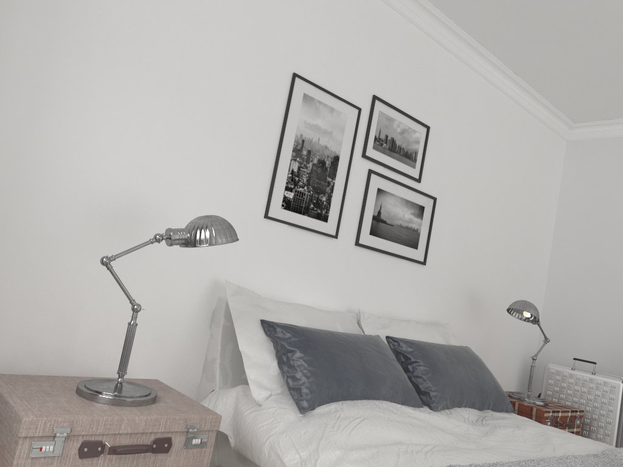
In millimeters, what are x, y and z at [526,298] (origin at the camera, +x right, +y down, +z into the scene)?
(1906, 574, 4782)

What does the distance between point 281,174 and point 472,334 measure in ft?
7.33

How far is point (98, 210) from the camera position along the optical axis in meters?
2.28

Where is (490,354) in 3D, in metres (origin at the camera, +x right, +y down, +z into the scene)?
(1.47, 1.00, 4.42)

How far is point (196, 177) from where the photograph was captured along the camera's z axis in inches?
101

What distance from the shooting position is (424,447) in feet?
6.55

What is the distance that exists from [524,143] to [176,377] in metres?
3.53

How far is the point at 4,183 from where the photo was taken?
2.04 meters

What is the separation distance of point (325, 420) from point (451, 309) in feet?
7.08

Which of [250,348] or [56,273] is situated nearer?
[56,273]

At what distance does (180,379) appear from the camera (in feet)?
8.42

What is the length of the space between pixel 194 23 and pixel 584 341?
4089 millimetres

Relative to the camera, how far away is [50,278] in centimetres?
217

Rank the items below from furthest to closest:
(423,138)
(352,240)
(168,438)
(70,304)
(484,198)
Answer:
(484,198) > (423,138) > (352,240) > (70,304) > (168,438)

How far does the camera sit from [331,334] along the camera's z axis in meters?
2.56

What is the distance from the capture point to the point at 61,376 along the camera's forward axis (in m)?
2.00

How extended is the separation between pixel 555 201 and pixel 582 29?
1.93m

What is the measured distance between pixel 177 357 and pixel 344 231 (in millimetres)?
1231

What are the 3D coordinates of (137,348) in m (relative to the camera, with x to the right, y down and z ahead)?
(-0.78, 0.51, 2.42)

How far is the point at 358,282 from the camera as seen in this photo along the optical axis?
3.35 m

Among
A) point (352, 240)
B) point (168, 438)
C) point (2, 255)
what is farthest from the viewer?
point (352, 240)

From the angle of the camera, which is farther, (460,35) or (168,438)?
(460,35)

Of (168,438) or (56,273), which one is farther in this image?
(56,273)
